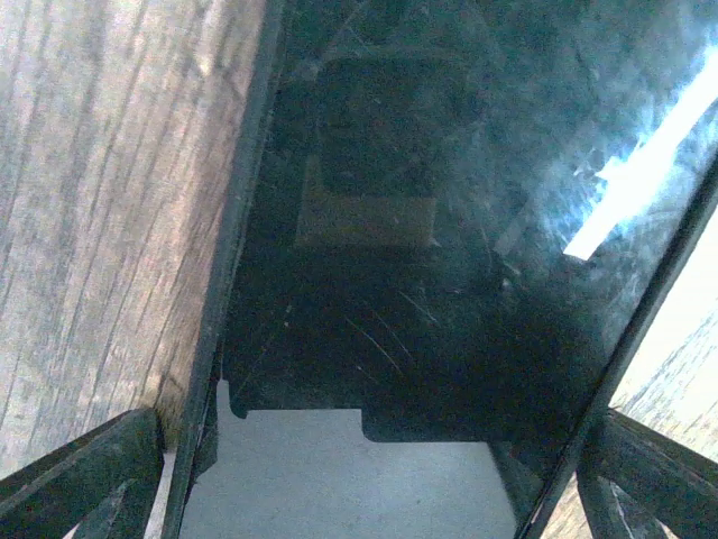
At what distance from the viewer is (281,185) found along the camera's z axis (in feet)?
0.261

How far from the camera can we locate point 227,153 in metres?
0.079

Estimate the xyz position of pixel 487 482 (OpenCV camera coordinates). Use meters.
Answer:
(0.029, 0.048, 0.100)

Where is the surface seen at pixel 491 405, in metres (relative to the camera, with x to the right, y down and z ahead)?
(0.028, 0.028, 0.094)

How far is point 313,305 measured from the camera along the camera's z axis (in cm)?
8.7

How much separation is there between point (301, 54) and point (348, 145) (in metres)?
0.017

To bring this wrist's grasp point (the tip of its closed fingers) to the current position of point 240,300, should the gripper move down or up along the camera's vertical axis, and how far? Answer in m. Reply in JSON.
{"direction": "up", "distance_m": 0.029}

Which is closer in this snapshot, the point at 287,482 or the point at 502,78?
the point at 502,78

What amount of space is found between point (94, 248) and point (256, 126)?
40 mm

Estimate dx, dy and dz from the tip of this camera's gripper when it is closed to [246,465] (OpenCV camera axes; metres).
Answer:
(-0.027, 0.008, 0.002)

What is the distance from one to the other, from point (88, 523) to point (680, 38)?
0.438 feet

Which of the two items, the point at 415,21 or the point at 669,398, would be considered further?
the point at 669,398

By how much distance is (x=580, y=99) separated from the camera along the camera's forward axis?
75mm

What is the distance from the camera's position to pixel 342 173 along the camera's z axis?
79mm

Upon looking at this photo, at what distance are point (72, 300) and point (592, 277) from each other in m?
0.103

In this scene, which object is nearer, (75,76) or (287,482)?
(75,76)

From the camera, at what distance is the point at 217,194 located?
0.081m

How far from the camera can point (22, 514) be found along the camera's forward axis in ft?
0.188

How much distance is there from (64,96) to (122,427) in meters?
0.059

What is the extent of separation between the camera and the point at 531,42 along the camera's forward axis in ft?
0.238

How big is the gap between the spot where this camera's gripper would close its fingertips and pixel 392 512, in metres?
0.024

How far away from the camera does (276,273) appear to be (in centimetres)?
8.4

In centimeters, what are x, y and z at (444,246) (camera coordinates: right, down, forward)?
(1.5, -0.5, 8.4)

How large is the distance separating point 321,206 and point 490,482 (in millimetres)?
73

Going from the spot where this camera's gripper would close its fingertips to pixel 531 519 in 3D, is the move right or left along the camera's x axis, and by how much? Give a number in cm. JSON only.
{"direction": "right", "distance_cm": 3.9}
